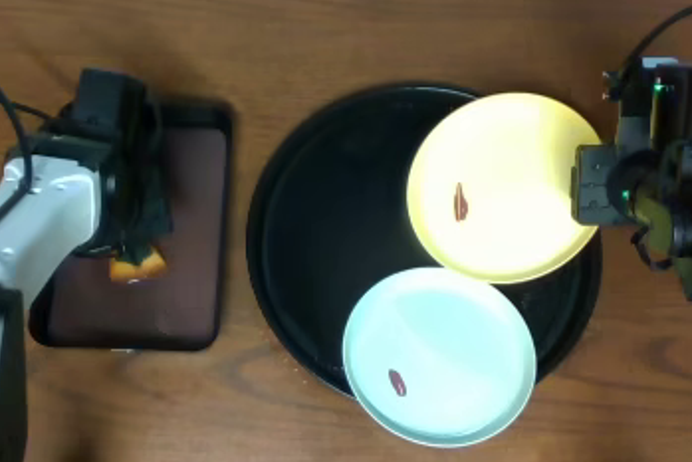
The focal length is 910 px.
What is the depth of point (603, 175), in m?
0.723
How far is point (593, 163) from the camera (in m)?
0.721
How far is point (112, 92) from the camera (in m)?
0.730
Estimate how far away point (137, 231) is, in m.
0.838
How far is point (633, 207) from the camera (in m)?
0.677
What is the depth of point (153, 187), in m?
0.843
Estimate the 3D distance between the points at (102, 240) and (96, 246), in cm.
0.8
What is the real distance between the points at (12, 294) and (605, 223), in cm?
48.2
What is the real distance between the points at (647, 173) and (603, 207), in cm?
6.5
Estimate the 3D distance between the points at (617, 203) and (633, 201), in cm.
3.6
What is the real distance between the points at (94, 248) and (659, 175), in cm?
48.3
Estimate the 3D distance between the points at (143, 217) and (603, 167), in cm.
40.0
